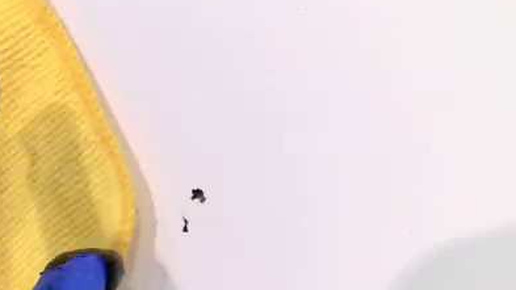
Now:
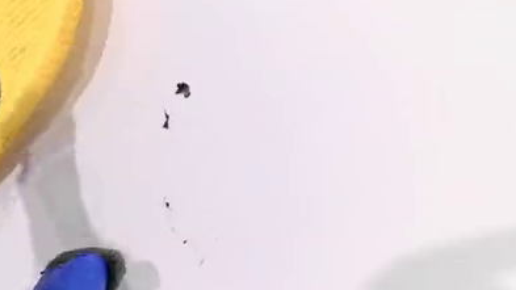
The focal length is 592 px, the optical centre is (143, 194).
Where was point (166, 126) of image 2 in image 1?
[185, 230]
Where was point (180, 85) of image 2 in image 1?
[195, 191]
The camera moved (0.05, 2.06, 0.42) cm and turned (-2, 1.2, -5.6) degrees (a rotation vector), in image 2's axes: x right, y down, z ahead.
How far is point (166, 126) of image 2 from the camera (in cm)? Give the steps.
Same point in image 1: (185, 230)
Lens distortion: small
With the camera's turn undone = (185, 230) rotated by (2, -1.2, 5.6) degrees = (170, 213)
Parallax in y = 213 − 126 = 87 px
Pixels from centre = 213 − 194 = 19 px
Depth = (focal length × move down − pixels from centre × move ahead) ÷ parallax = (592 × 2.06 − 19 × 0.42) ÷ 87 = (1219.52 − 7.98) ÷ 87 = 1211.54 ÷ 87 = 13.9 cm
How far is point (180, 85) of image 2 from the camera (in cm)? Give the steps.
Same point in image 1: (195, 191)
Lens distortion: small
With the camera's turn undone = (195, 191) rotated by (2, -1.2, 5.6) degrees = (184, 175)
Parallax in y = 175 − 85 = 90 px
Pixels from centre = 175 − 194 = -19 px
Depth = (focal length × move down − pixels from centre × move ahead) ÷ parallax = (592 × 2.06 − (-19) × 0.42) ÷ 90 = (1219.52 − (-7.98)) ÷ 90 = 1227.5 ÷ 90 = 13.6 cm
